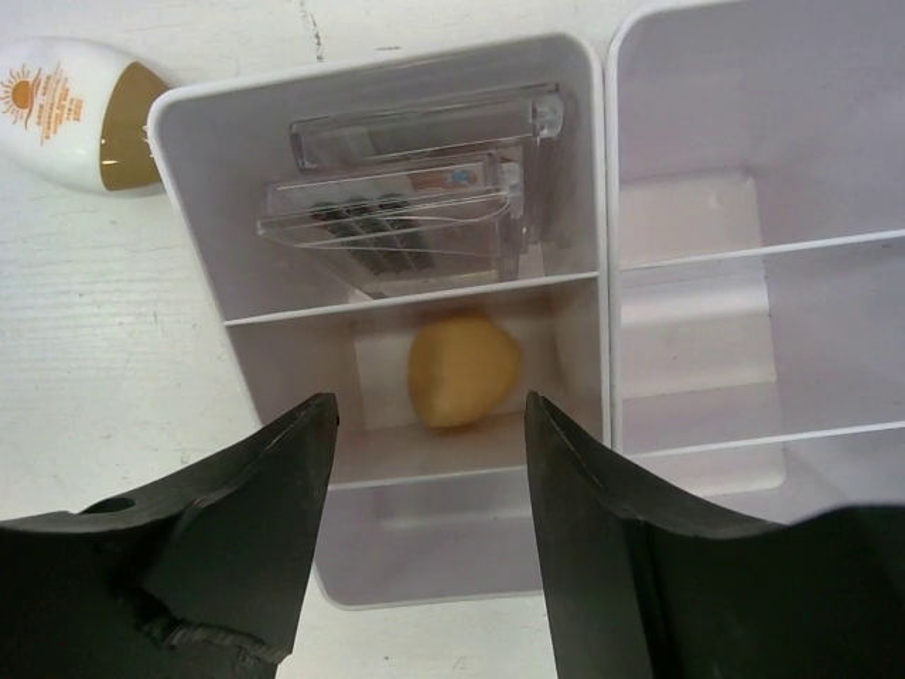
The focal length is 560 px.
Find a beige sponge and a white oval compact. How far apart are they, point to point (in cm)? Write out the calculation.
Beige sponge: at (463, 368), depth ≈ 22.0 cm
White oval compact: at (78, 96), depth ≈ 22.8 cm
Offset across the image ≈ 19.6 cm
Depth offset = 22.8 - 22.0 = 0.8 cm
Straight-line distance = sqrt(offset across the image^2 + depth offset^2) = sqrt(19.6^2 + 0.8^2) = 19.6 cm
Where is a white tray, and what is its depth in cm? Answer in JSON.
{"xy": [608, 170], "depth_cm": 11.5}
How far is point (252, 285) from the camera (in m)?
0.146
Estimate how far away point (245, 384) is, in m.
0.143
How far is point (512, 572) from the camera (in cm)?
18.9
